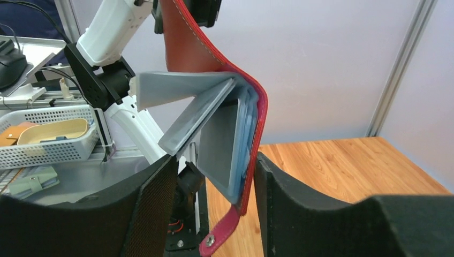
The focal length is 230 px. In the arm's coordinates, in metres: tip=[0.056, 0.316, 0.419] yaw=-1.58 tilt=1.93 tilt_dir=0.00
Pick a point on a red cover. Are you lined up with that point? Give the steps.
Red cover: pixel (193, 55)
Going straight down, the gripper lands at: (215, 157)
Offset right in the picture: about -0.014 m
Offset up in the picture: about 0.013 m
Picture right, in the arm's axes = (cos(yaw), sin(yaw)) = (cos(-1.58), sin(-1.58)) = (-0.009, -1.000)
Picture up, in the arm's axes = (-sin(yaw), cos(yaw)) = (1.000, -0.009)
Move = offset right * picture right + offset up * picture up = -0.014 * (-0.009, -1.000) + 0.013 * (1.000, -0.009) = (0.013, 0.014) m
New position = tip + move = (0.056, 0.316) + (0.013, 0.014) = (0.069, 0.330) m
Distance to move = sqrt(0.013^2 + 0.014^2) = 0.019 m
Lined up (within 0.02 m)? 0.019 < 0.02, so yes
